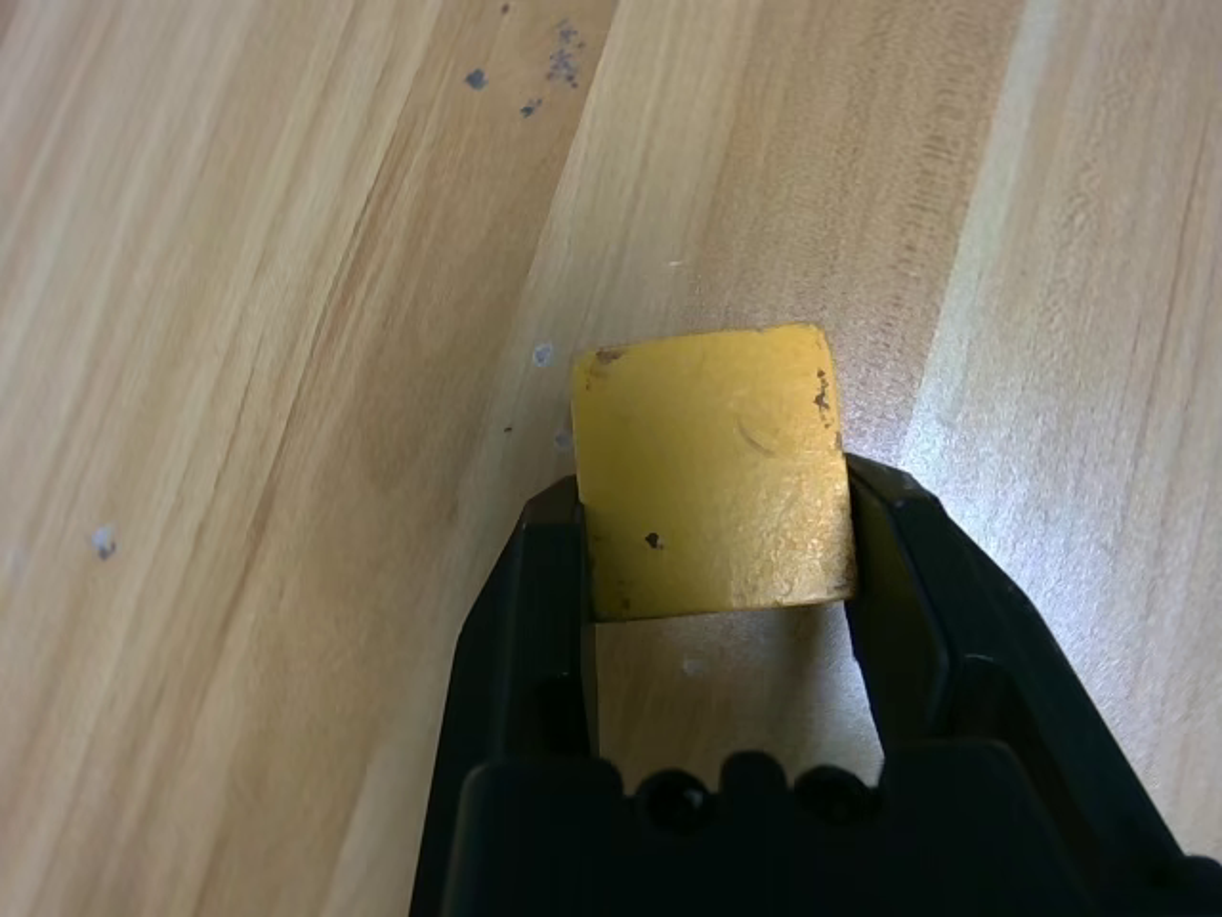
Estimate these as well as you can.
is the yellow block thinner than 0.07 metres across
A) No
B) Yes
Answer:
B
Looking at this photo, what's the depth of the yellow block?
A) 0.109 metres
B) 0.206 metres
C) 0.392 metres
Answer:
A
